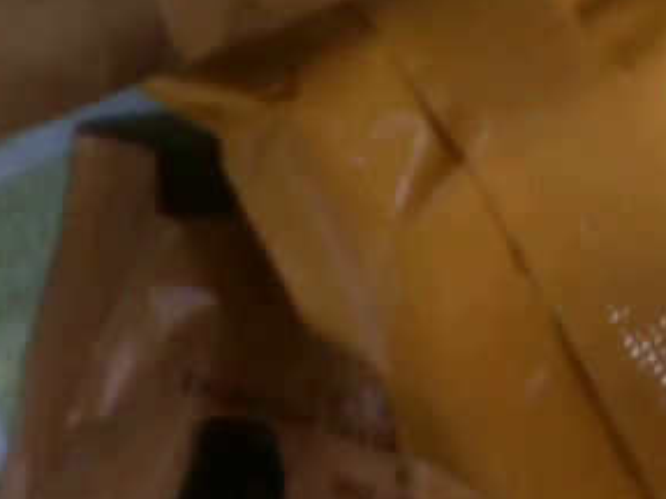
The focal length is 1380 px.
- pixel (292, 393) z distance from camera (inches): 4.8
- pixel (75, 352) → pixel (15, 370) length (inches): 0.8
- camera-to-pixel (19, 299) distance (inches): 5.8
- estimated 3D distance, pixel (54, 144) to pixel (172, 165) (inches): 0.6
